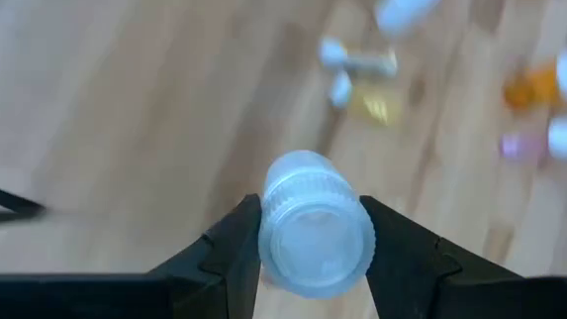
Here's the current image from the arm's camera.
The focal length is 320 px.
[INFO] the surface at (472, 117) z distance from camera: 33.1 cm.
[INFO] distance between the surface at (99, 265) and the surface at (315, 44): 26.8 cm.
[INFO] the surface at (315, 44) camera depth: 30.6 cm.
